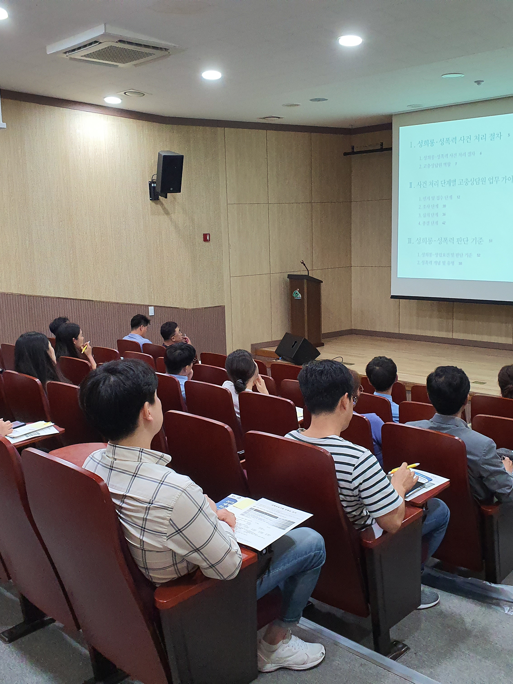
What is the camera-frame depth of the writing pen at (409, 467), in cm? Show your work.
Opposite edges: (388, 473), (419, 463)
True size parallel to the image plane ≈ 13.7 cm
Size in the image = sqrt((419 - 388)^2 + (473 - 463)^2) = 33 px
Focal length ≈ 680 px
Depth = focal length * true size / size in the image = 680 * 13.7 / 33 = 282.3 cm
